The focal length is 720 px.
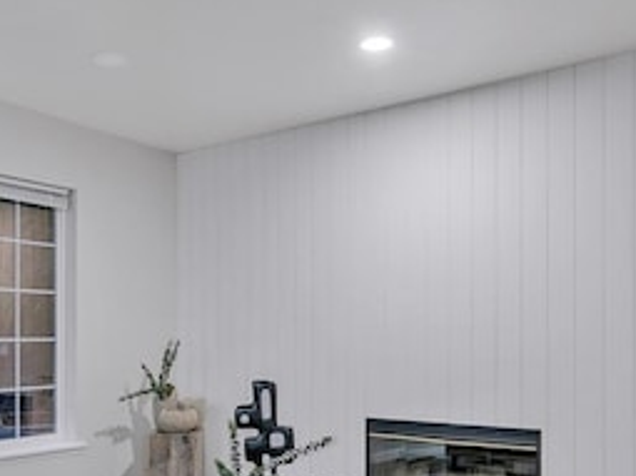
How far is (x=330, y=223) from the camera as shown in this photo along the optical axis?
429 centimetres

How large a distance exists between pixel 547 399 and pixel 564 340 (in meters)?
0.30

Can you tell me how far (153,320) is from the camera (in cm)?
470

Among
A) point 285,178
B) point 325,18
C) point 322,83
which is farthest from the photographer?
point 285,178

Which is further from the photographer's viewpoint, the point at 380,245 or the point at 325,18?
the point at 380,245

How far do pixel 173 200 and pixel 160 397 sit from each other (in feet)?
4.54

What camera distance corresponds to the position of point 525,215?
3.68 m

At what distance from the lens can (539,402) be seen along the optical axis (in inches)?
139

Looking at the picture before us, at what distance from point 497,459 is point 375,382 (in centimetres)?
78

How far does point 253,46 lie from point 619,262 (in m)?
1.91

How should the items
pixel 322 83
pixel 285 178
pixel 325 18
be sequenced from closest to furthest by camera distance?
pixel 325 18 → pixel 322 83 → pixel 285 178

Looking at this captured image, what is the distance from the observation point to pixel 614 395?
11.0 feet

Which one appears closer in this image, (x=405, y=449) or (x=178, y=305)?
(x=405, y=449)

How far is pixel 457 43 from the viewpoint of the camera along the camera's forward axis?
130 inches

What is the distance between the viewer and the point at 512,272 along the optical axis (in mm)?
3673

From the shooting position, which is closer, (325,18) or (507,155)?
(325,18)

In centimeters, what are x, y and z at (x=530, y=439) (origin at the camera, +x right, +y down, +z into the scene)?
(103, 100, 352)

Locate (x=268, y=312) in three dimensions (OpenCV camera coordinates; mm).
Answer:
(-322, 482, 4447)

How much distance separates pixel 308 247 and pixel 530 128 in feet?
4.54

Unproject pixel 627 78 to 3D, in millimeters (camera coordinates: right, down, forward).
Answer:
(1366, -682, 3507)

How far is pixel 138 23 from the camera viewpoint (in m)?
3.02

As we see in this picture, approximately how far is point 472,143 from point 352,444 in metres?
1.76

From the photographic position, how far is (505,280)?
3.69 metres
